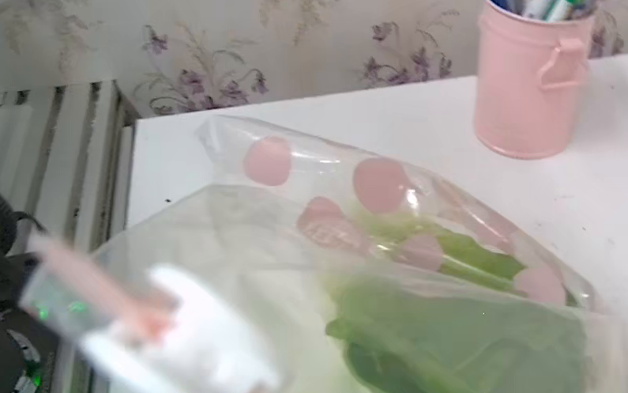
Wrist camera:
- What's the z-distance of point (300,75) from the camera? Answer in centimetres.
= 61
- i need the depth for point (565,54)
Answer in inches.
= 15
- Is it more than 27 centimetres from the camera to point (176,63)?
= Yep
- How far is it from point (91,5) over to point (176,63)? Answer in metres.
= 0.08
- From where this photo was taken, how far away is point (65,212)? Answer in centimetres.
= 46
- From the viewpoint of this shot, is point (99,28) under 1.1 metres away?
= Yep
